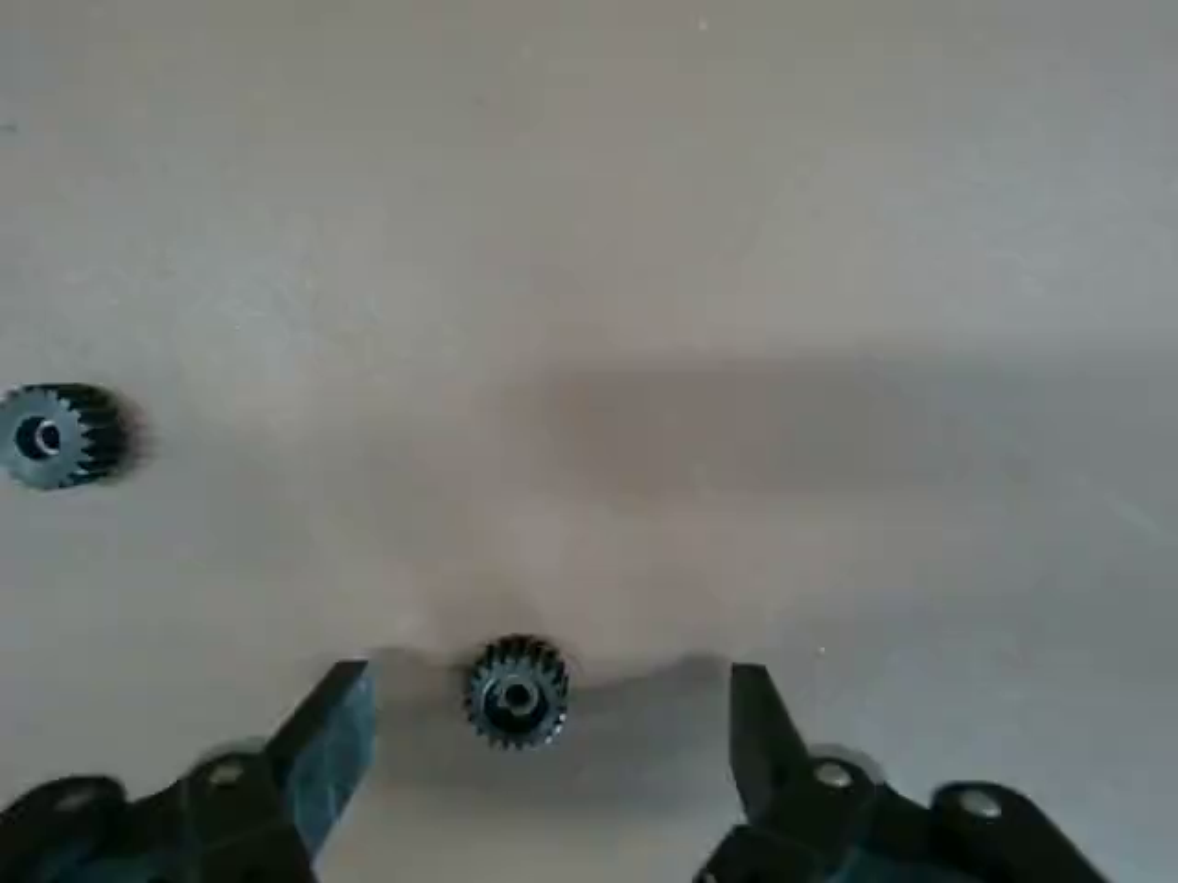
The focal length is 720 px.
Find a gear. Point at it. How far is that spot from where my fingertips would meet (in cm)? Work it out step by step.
Where the fingertips would meet: pixel (554, 683), depth ≈ 15.6 cm
Gear: pixel (518, 681), depth ≈ 14.9 cm
Forward = object depth - fingertip depth = 14.9 - 15.6 = -0.7 cm
Right of the fingertips ≈ -0.7 cm
Down from the fingertips ≈ -0.3 cm
Straight-line distance = √(forward² + right² + down²) = √((-0.7)² + (-0.7)² + (-0.3)²) = 1.0 cm
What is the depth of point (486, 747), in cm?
16.0
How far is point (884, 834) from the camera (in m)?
0.093
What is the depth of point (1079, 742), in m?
0.159
